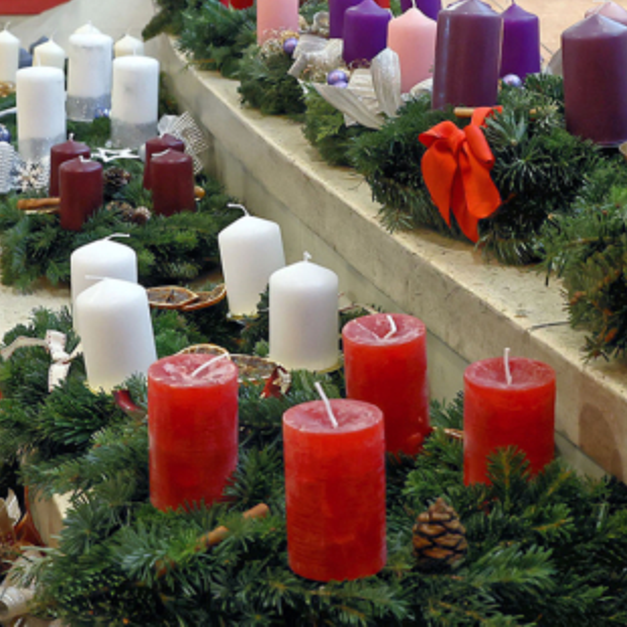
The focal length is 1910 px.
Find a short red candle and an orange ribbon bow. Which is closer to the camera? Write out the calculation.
Short red candle: pixel (334, 490), depth: about 96.3 cm
Orange ribbon bow: pixel (460, 172), depth: about 125.3 cm
Comparison: 96.3 < 125.3
Closer to the camera: short red candle
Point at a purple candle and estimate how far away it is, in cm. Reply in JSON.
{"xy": [599, 81], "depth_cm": 128.3}
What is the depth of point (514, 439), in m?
1.055
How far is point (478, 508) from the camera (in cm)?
105.5
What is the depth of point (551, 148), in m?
1.263
